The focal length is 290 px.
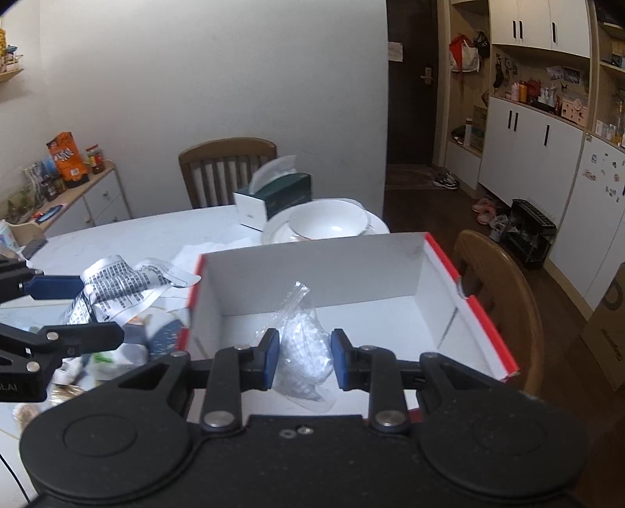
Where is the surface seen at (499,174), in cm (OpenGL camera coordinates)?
(153.0, 73.0, -186.0)

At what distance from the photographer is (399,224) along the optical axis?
6.588 ft

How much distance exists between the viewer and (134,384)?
68mm

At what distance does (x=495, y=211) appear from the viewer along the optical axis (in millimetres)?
1967

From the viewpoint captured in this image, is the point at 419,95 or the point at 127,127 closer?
the point at 127,127

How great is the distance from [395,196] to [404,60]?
56.00 inches

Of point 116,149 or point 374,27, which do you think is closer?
point 374,27

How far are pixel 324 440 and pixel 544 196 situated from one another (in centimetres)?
212.9

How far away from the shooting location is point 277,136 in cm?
116.9

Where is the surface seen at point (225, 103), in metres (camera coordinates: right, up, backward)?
(-0.338, 0.685, -1.053)

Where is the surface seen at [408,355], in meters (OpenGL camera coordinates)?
(0.124, -0.107, -0.328)

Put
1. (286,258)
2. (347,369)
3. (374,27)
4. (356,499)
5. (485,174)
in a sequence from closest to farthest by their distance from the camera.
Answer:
(356,499) → (347,369) → (286,258) → (374,27) → (485,174)

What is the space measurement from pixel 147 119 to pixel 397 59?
2.374 meters

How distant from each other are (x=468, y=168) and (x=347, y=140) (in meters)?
1.769

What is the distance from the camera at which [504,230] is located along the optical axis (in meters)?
1.750

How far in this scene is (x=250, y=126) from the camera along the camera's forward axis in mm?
1130

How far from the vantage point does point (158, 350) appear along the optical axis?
350 mm

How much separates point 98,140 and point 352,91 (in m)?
1.204

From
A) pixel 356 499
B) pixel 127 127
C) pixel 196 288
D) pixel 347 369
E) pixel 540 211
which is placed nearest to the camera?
pixel 356 499

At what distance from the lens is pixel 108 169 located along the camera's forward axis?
3.558 feet

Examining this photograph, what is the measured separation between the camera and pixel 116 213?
3.801ft

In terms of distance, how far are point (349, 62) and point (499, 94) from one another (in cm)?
164.9
